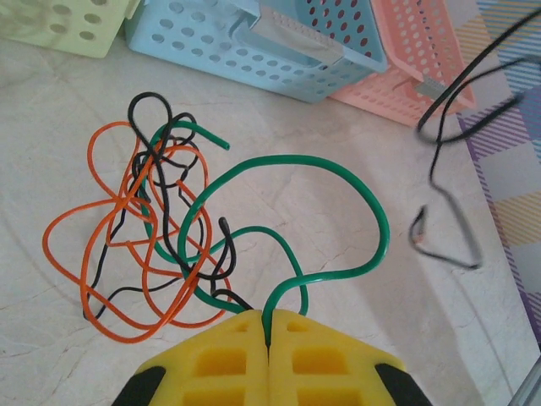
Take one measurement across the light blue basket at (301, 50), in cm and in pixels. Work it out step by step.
Physical size: about 20.6 cm
Opposite edges: (135, 51), (383, 51)
Apparent size = 383 - 135 = 248 px
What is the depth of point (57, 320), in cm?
16.8
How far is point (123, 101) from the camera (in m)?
0.222
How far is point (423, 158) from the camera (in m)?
0.470
